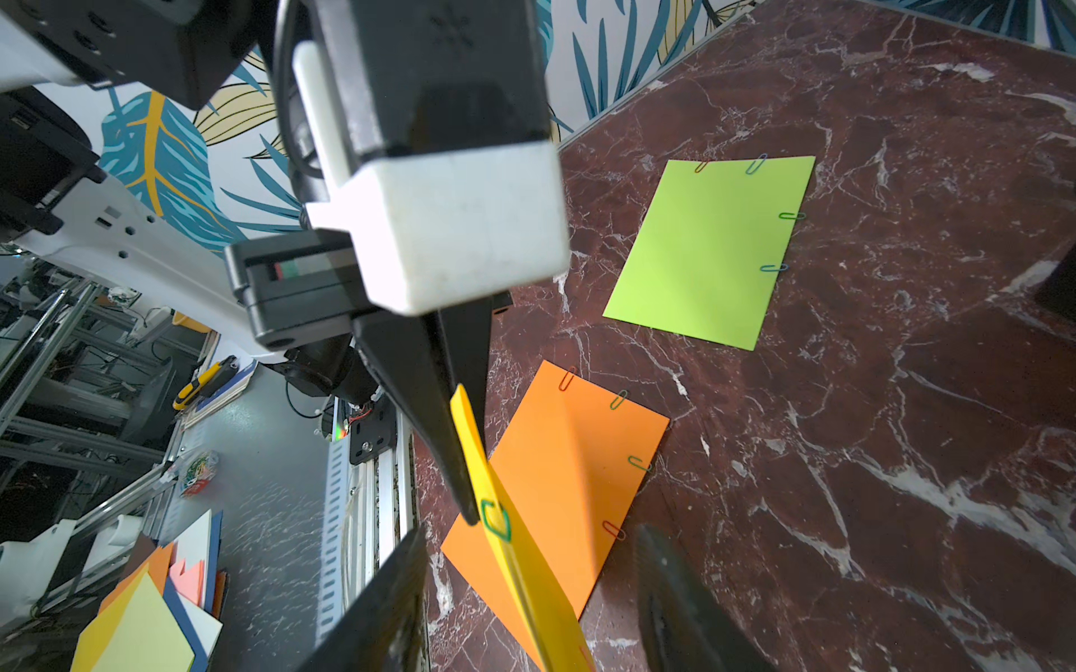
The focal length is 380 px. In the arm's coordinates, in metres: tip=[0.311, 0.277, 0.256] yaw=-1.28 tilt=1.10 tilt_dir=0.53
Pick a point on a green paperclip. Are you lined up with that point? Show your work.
Green paperclip: at (496, 519)
Where the gripper would land if it went straight down: (665, 581)
Offset right in the image: about -0.016 m
Offset up in the image: about 0.008 m
Image right, in the arm's axes = (cos(yaw), sin(yaw)) = (cos(-1.28), sin(-1.28)) = (0.287, -0.958)
Image up, in the arm's axes = (-sin(yaw), cos(yaw)) = (0.958, 0.287)
Move = offset right * image right + offset up * image up = -0.016 * (0.287, -0.958) + 0.008 * (0.958, 0.287) = (0.003, 0.018) m
Goal = tip + move = (0.311, 0.277) + (0.003, 0.018) = (0.314, 0.295) m
Distance to move = sqrt(0.003^2 + 0.018^2) = 0.018 m
Lined up (within 0.02 m)? 0.018 < 0.02, so yes
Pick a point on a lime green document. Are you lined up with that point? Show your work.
Lime green document: at (710, 251)
Where the gripper would land if it went straight down: (665, 581)
Offset right in the image: about 0.094 m
Offset up in the image: about 0.270 m
Image right, in the arm's axes = (cos(yaw), sin(yaw)) = (cos(-1.28), sin(-1.28)) = (0.287, -0.958)
Image up, in the arm's axes = (-sin(yaw), cos(yaw)) = (0.958, 0.287)
Move = offset right * image right + offset up * image up = 0.094 * (0.287, -0.958) + 0.270 * (0.958, 0.287) = (0.286, -0.013) m
Goal = tip + move = (0.311, 0.277) + (0.286, -0.013) = (0.597, 0.264) m
Distance to move = sqrt(0.286^2 + (-0.013)^2) = 0.286 m
Lined up (within 0.02 m)? 0.286 >= 0.02, so no
